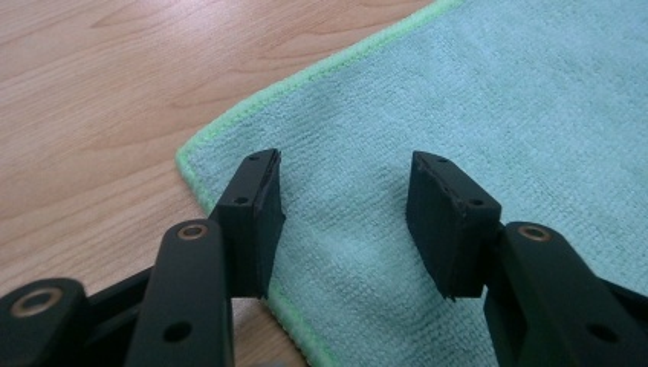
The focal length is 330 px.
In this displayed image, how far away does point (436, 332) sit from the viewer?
0.086 meters

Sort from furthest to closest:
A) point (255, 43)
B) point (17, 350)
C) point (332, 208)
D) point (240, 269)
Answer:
point (255, 43), point (332, 208), point (240, 269), point (17, 350)

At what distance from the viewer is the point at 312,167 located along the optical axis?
0.339 feet

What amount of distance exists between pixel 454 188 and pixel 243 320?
70 mm

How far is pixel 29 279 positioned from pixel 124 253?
0.091ft

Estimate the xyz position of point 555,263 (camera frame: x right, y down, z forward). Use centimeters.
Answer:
(4.3, 1.5, 6.1)

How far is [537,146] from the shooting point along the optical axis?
0.365 feet

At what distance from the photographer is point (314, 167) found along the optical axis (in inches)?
4.07

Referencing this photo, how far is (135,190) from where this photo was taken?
111 mm

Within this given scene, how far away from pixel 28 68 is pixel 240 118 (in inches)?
3.71

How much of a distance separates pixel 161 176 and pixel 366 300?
3.12 inches

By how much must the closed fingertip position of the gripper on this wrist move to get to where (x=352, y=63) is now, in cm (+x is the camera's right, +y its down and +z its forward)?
(0.6, -4.0, 1.6)

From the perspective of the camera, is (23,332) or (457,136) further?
(457,136)

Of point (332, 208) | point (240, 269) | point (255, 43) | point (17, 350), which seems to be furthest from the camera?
point (255, 43)

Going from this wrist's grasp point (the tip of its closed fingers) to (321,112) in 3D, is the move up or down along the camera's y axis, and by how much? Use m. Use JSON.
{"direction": "up", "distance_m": 0.019}

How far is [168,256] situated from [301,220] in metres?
0.040

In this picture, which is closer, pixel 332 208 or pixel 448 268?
pixel 448 268

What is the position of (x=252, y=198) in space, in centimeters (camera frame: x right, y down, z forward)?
(-1.6, 0.3, 7.6)

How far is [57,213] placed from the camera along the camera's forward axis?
10.8cm

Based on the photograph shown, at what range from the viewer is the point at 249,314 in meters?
0.096

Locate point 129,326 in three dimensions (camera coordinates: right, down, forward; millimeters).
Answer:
(-36, 27, 61)

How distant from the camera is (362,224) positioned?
9.7 centimetres

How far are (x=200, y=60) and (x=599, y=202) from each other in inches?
5.90

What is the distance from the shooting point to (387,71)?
12.4 centimetres

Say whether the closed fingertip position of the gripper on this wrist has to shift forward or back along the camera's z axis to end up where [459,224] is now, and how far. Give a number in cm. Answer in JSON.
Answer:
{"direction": "back", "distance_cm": 3.5}

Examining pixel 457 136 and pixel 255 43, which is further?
pixel 255 43

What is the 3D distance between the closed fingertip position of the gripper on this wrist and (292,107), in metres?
0.026
